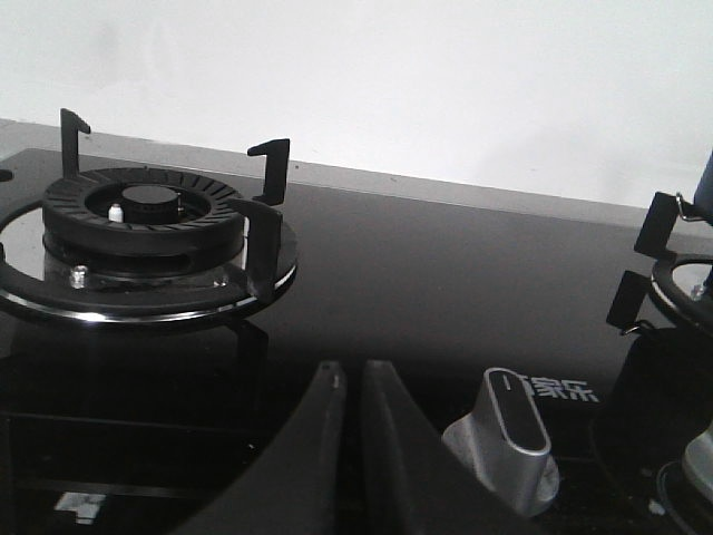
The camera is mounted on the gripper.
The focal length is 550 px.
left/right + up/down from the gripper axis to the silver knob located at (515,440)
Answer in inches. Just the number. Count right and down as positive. [2.0, 1.8]
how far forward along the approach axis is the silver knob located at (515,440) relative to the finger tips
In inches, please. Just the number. 1.7
